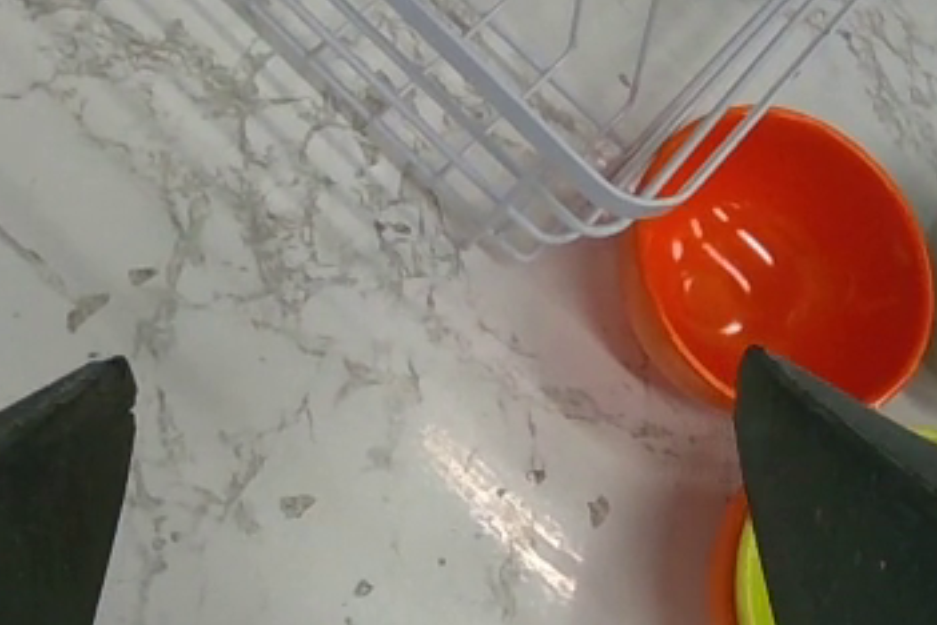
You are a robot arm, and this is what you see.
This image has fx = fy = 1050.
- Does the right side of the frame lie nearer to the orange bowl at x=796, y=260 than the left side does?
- Yes.
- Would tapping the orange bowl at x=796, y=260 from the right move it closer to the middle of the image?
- Yes.
